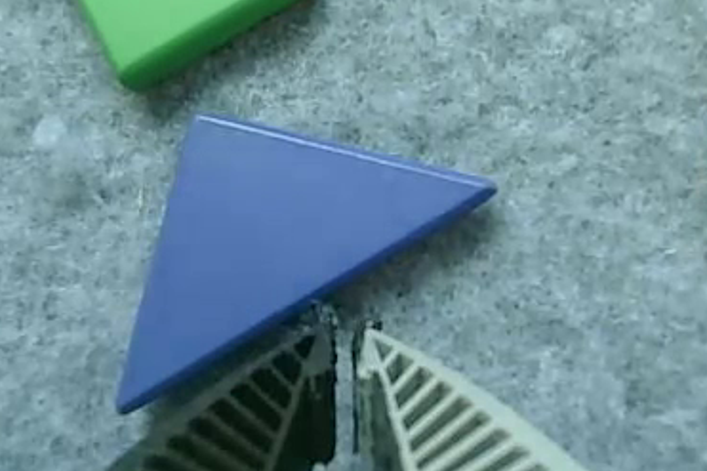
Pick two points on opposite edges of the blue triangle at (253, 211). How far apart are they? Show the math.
True size ≈ 3.3 cm
Endpoints: (197, 118), (309, 302)
Size in the image = √((309 - 197)² + (302 - 118)²) = 215 px
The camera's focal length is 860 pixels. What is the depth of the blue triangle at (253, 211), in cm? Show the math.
Distance from the camera = focal length · true size / size in the image = 860 · 3.3 / 215 = 13.2 cm
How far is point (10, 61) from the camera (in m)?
0.144
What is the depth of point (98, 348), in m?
0.138
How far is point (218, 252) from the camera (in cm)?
12.8
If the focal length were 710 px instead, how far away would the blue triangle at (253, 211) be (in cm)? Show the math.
Distance from the camera = focal length · true size / size in the image = 710 · 3.3 / 215 = 10.9 cm
